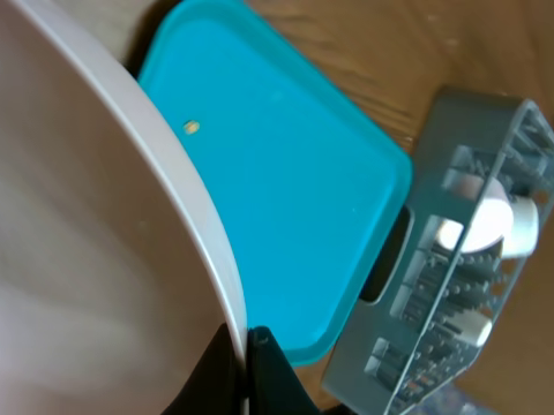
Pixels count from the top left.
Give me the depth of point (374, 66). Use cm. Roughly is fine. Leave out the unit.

40

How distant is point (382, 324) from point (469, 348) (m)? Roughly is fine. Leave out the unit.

0.41

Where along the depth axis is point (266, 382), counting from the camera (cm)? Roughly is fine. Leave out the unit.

6

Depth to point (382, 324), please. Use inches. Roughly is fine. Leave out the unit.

22

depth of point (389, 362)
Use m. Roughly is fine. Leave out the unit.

0.54

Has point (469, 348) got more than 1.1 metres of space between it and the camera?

no

